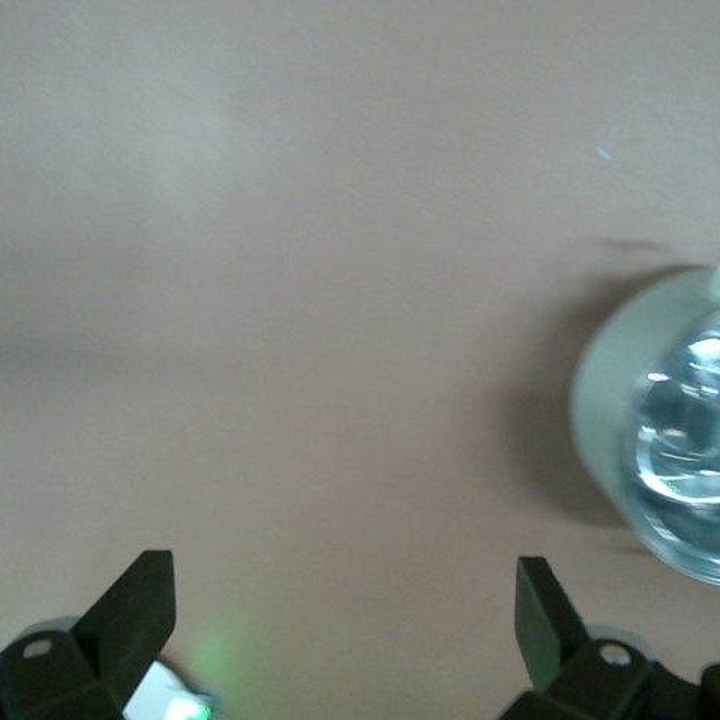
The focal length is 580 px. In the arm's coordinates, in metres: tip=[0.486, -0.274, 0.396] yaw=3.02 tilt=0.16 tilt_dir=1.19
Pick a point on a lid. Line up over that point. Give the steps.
Lid: at (705, 449)
Spot straight below the gripper: (388, 329)
Gap right in the picture ≈ 0.268 m
Gap up in the picture ≈ -0.090 m
Picture right, in the arm's axes = (cos(yaw), sin(yaw)) = (cos(3.02), sin(3.02)) = (-0.993, 0.121)
Picture up, in the arm's axes = (-sin(yaw), cos(yaw)) = (-0.121, -0.993)
Move = gap right × picture right + gap up × picture up = 0.268 × (-0.993, 0.121) + (-0.090) × (-0.121, -0.993) = (-0.255, 0.122) m
Goal = tip + move = (0.486, -0.274) + (-0.255, 0.122) = (0.231, -0.152) m
Distance to move = √((-0.255)² + 0.122²) = 0.283 m
Lined up before the move (within 0.02 m)? 0.283 ≥ 0.02, so no
